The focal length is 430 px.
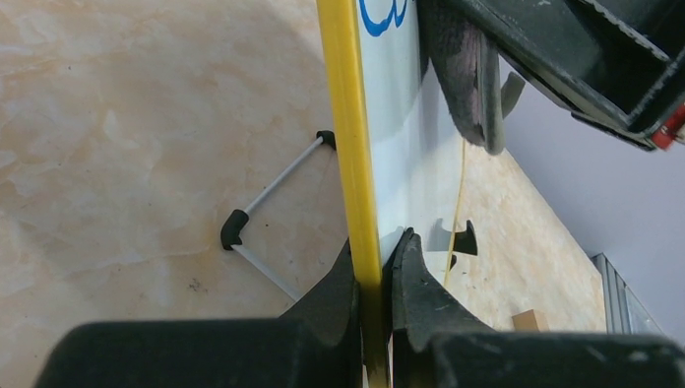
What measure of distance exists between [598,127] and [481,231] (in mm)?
335

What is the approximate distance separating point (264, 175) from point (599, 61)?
0.221 meters

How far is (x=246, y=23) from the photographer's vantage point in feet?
1.223

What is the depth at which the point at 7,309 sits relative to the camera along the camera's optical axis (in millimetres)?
180

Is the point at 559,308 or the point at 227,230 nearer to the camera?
the point at 227,230

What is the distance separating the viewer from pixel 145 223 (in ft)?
0.764

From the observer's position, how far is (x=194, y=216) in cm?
25.3

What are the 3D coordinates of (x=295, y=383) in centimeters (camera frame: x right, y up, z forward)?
(-0.4, -1.4, 3.3)

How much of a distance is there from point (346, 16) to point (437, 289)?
0.060 meters

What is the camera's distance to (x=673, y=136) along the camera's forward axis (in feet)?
0.422

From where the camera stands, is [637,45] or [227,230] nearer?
[637,45]

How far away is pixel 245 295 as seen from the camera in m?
0.250

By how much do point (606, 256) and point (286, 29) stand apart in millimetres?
704

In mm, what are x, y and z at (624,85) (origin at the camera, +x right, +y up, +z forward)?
(96, 37, 136)

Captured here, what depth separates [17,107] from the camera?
0.719ft

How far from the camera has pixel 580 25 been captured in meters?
0.132

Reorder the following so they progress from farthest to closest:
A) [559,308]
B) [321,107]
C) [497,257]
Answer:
1. [559,308]
2. [497,257]
3. [321,107]

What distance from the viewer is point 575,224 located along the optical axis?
751 millimetres

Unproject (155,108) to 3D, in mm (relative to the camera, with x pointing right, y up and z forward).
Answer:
(-115, 52, 271)

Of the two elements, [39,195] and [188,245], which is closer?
[39,195]

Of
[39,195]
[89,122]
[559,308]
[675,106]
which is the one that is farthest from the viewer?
[559,308]

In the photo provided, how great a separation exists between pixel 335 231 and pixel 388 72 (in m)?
0.221

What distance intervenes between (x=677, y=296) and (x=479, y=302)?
58.9 centimetres
